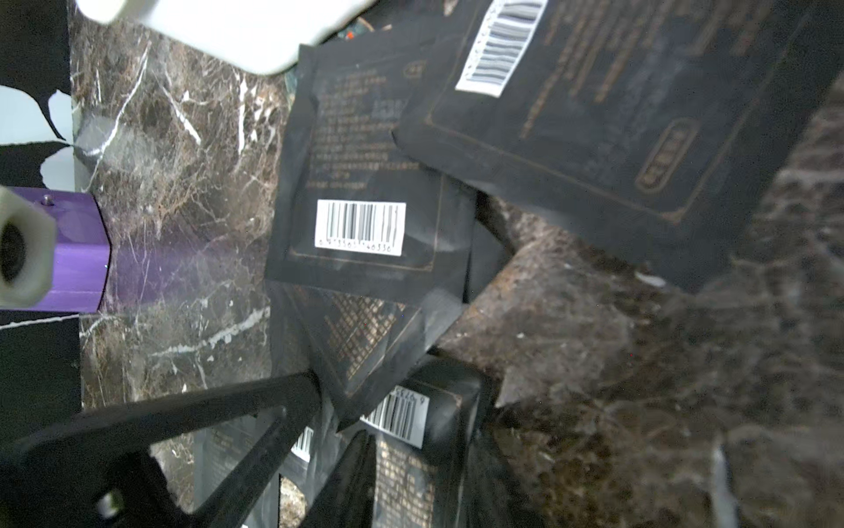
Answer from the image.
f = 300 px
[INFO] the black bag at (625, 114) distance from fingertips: 9.9 centimetres
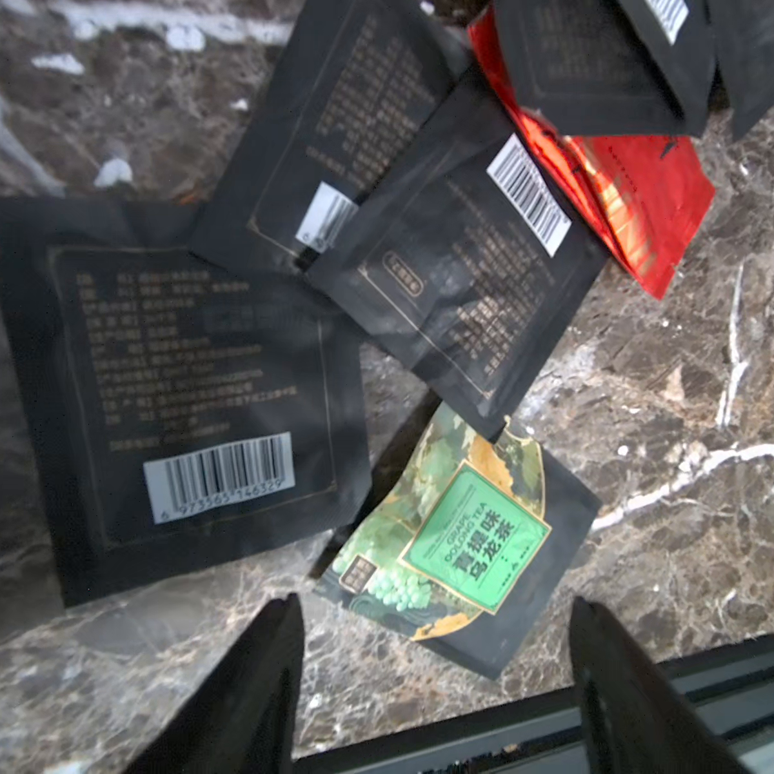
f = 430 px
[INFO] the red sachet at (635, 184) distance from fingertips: 13.7 centimetres
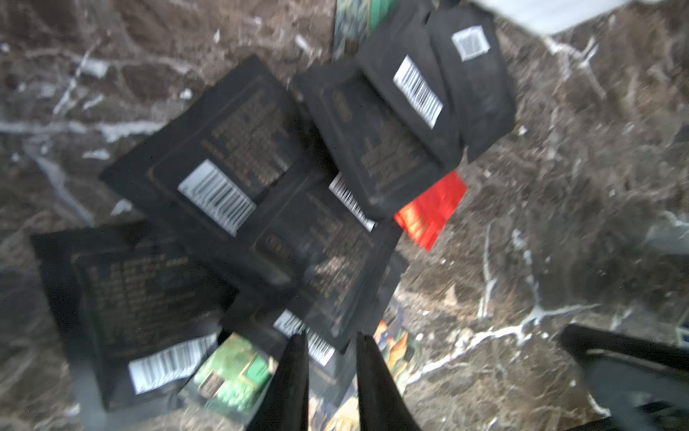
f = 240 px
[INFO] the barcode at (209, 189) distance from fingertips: 8.2 centimetres
